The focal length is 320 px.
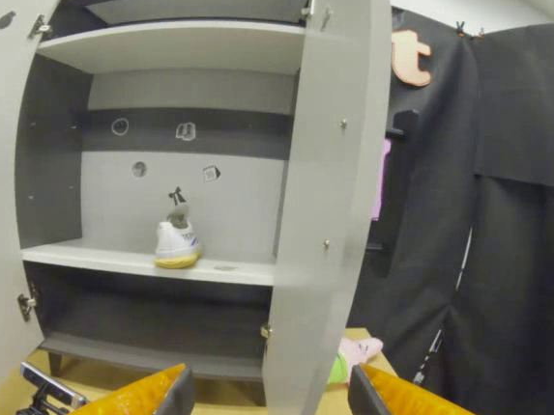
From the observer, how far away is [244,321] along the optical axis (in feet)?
2.13

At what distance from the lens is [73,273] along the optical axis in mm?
612

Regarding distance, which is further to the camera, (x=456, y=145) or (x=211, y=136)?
(x=456, y=145)

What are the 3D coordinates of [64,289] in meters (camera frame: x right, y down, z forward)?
(-0.484, 0.190, 0.558)

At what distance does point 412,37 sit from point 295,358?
1.21 meters

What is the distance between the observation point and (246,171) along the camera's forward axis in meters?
0.71

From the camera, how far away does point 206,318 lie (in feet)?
2.10

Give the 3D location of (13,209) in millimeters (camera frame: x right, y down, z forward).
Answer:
(-445, -19, 384)

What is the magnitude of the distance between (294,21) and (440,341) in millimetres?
1410

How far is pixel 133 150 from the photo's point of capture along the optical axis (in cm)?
66.8

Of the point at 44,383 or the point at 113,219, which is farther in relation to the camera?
the point at 113,219

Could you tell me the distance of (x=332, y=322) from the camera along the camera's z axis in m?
0.20

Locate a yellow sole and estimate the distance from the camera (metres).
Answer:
[177, 262], 0.446 metres

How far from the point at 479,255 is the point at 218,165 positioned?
3.120 feet

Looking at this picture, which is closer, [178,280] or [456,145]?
[178,280]

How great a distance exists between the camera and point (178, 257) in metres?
0.45

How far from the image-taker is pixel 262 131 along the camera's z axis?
2.274 feet

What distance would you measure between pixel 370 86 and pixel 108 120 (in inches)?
26.62
